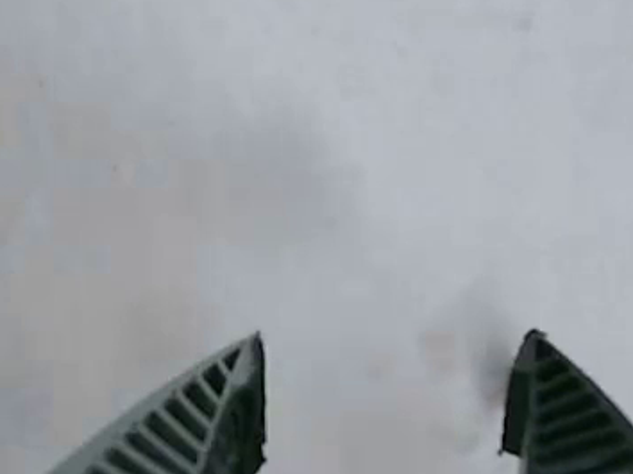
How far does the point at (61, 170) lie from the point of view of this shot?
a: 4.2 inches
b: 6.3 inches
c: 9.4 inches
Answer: b
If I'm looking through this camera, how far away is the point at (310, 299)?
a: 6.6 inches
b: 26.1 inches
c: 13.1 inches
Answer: a
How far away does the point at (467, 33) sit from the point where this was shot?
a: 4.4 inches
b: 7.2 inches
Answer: b
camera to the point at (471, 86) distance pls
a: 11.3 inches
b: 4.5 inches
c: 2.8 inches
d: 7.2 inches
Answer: d
